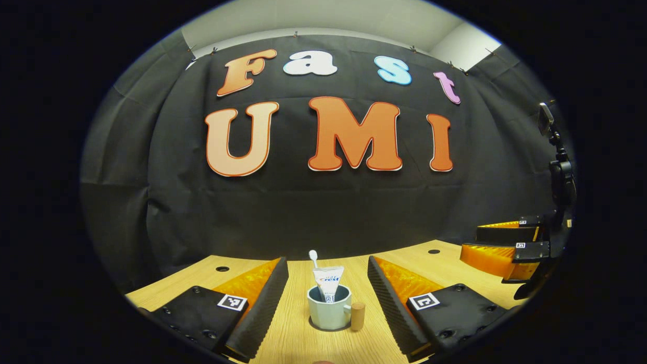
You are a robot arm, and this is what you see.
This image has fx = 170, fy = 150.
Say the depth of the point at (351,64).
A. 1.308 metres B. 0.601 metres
B.
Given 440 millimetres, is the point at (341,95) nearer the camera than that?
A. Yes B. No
B.
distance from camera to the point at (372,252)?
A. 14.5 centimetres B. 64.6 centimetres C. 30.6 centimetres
B.
